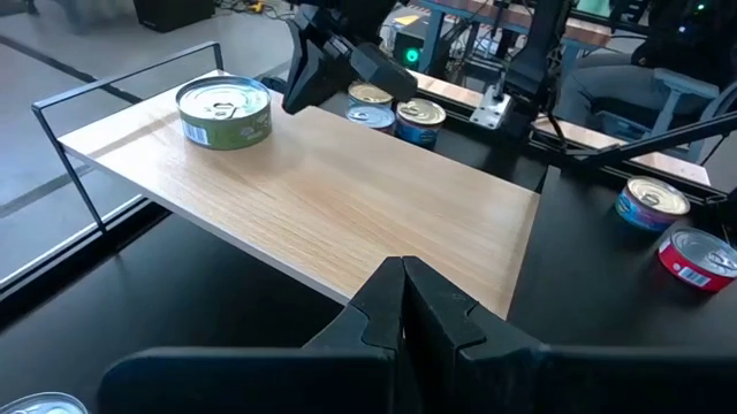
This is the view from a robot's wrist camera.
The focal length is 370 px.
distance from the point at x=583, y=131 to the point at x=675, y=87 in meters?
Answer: roughly 1.26 metres
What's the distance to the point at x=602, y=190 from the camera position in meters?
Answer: roughly 0.63 metres
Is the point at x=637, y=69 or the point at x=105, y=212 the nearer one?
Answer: the point at x=105, y=212
